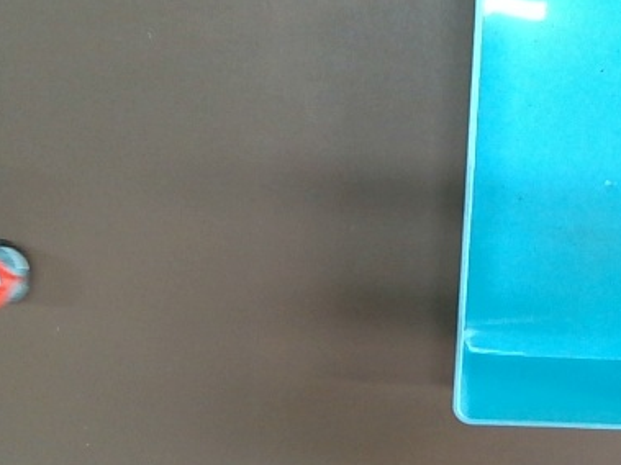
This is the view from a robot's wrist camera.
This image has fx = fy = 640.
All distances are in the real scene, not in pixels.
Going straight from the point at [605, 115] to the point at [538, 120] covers 5.1 cm.
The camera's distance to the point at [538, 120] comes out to 47.5 cm.
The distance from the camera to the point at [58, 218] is 56.3 cm.
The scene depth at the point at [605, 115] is 46.5 cm.
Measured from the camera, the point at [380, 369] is 54.3 cm away.
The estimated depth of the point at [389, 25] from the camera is 48.0 cm.
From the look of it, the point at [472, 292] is 51.5 cm from the camera.
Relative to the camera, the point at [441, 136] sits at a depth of 49.1 cm.
